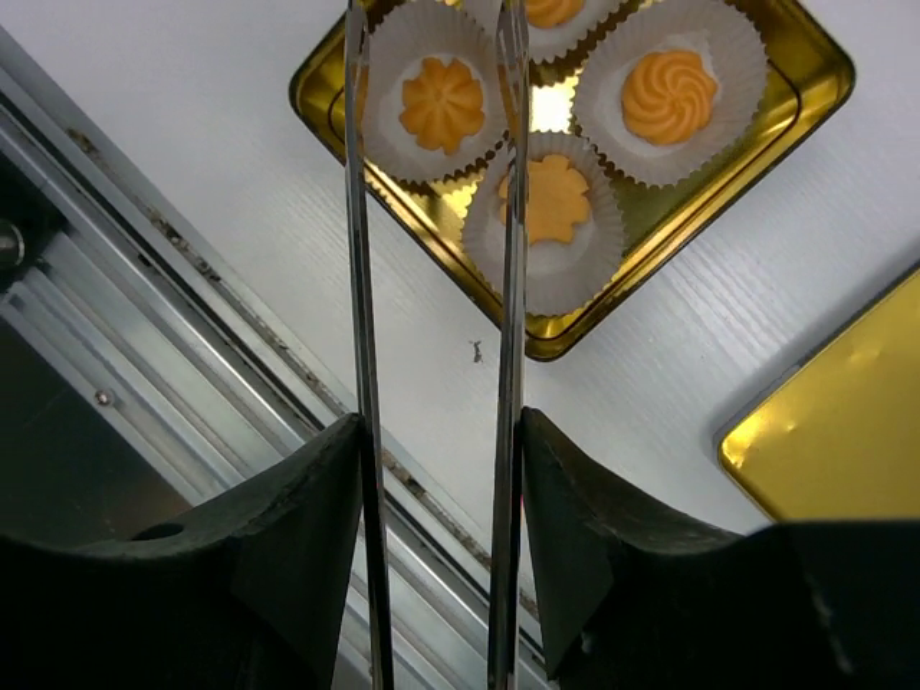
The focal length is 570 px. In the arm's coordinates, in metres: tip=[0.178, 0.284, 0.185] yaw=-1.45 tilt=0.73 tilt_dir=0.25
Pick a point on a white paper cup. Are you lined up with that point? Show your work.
White paper cup: at (707, 28)
Going straight down, the gripper lands at: (491, 340)
Gap right in the picture ~ 0.099 m
Gap up in the picture ~ 0.141 m
Picture right, in the arm's axes = (cos(yaw), sin(yaw)) = (cos(-1.45), sin(-1.45)) = (0.121, -0.993)
Picture up, in the arm's axes = (-sin(yaw), cos(yaw)) = (0.993, 0.121)
Move = gap right * picture right + gap up * picture up = 0.099 * (0.121, -0.993) + 0.141 * (0.993, 0.121) = (0.152, -0.081) m
Goal = tip + move = (0.178, 0.284) + (0.152, -0.081) = (0.330, 0.203) m
Length of the move = sqrt(0.152**2 + (-0.081)**2) = 0.172 m
Lined up (within 0.02 m)? 0.172 >= 0.02, so no
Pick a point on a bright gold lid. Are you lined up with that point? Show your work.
Bright gold lid: at (828, 449)
Going straight down, the gripper lands at: (491, 340)
Gap right in the picture ~ 0.175 m
Gap up in the picture ~ -0.057 m
Picture right, in the arm's axes = (cos(yaw), sin(yaw)) = (cos(-1.45), sin(-1.45)) = (0.121, -0.993)
Picture up, in the arm's axes = (-sin(yaw), cos(yaw)) = (0.993, 0.121)
Move = gap right * picture right + gap up * picture up = 0.175 * (0.121, -0.993) + (-0.057) * (0.993, 0.121) = (-0.035, -0.181) m
Goal = tip + move = (0.178, 0.284) + (-0.035, -0.181) = (0.143, 0.103) m
Length of the move = sqrt((-0.035)**2 + (-0.181)**2) = 0.184 m
Lined up (within 0.02 m)? 0.184 >= 0.02, so no
